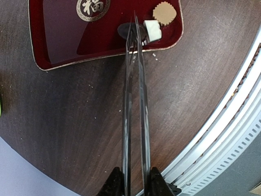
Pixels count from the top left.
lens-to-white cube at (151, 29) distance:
14 centimetres
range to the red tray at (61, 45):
19 centimetres
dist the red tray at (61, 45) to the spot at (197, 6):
22 centimetres
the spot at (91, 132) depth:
25 centimetres
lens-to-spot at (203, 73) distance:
18 centimetres
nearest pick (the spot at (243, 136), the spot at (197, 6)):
the spot at (197, 6)
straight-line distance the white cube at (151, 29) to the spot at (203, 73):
10 centimetres
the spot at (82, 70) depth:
20 centimetres
